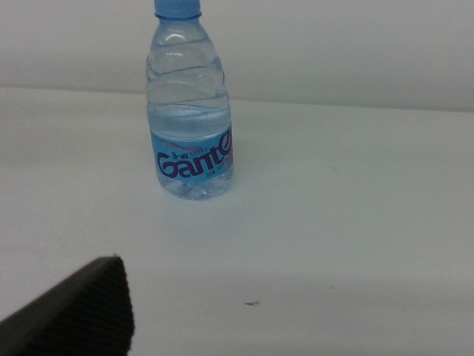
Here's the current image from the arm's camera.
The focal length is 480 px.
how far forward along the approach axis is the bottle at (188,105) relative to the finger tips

about 0.260 meters

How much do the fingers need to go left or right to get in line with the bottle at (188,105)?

left: 0.090 meters

